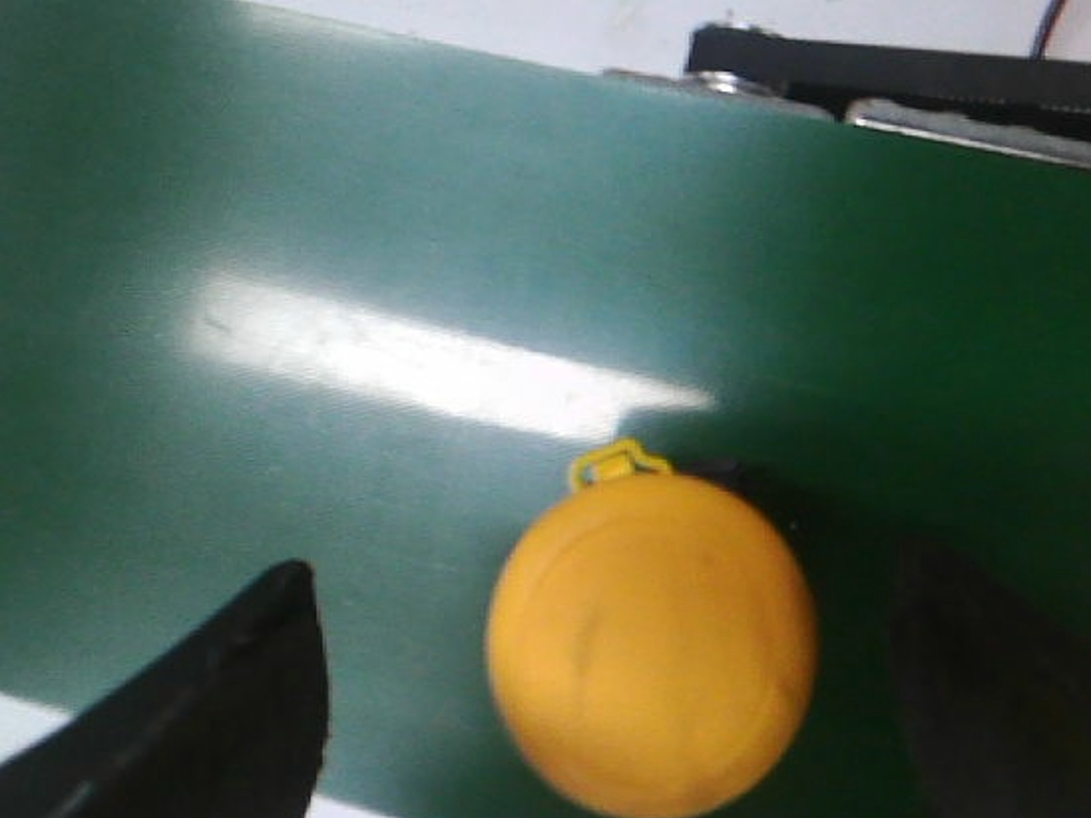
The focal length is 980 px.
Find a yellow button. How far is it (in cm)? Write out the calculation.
Pixel: (652, 647)
Edge pixels: (570, 801), (734, 492)
Size in the image = sqrt((734 - 570)^2 + (801 - 492)^2) = 350 px
True size ≈ 4.8 cm
Depth = focal length * true size / size in the image = 980 * 4.8 / 350 = 13.4 cm
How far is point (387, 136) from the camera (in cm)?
20.3
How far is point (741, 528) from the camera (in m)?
0.141
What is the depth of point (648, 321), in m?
0.193
